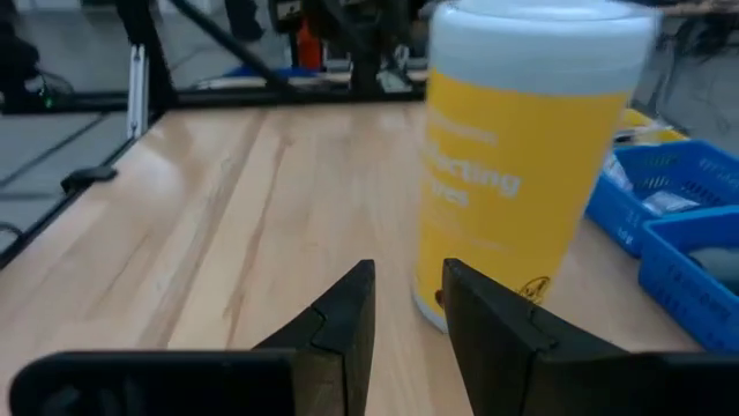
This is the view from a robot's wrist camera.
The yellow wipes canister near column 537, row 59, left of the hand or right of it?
Right

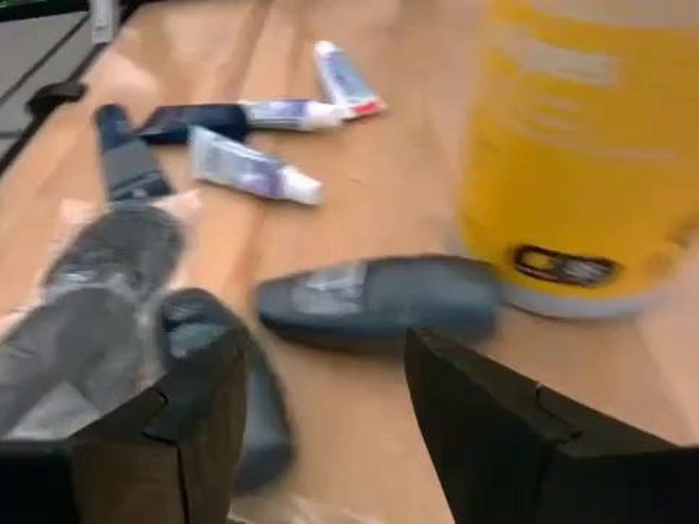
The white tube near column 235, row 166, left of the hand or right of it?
Left

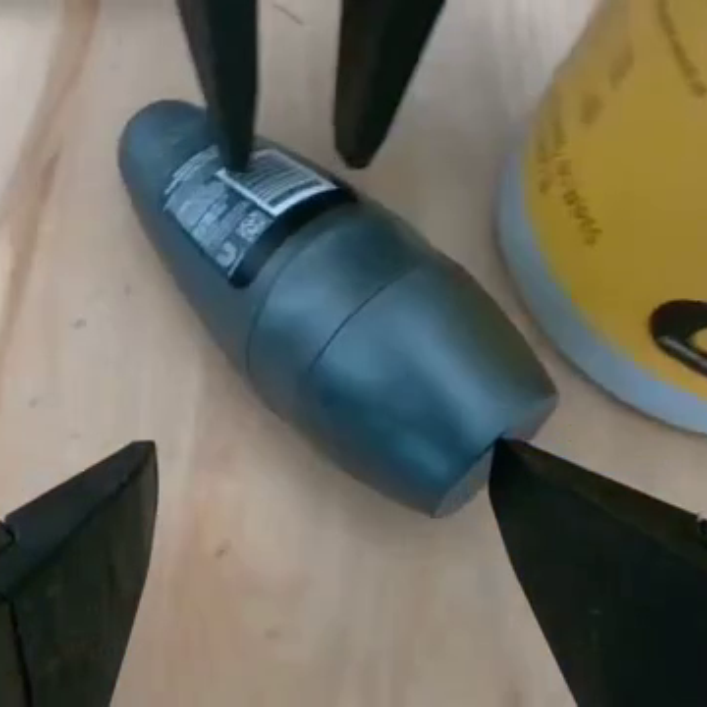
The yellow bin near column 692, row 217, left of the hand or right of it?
Right

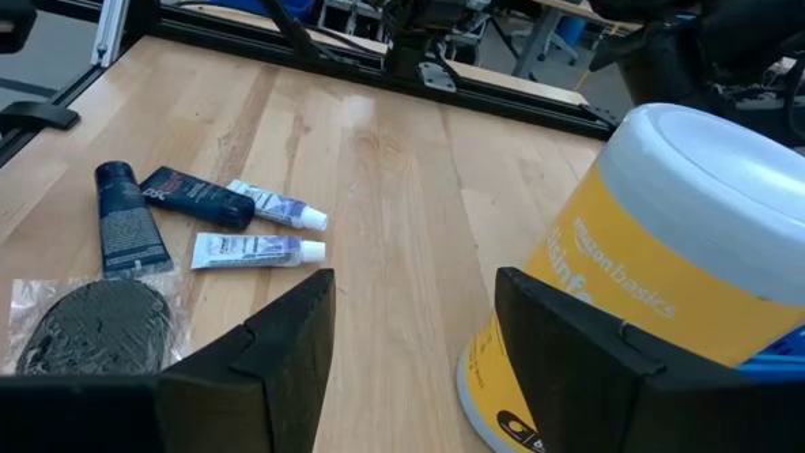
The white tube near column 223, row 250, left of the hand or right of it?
Left

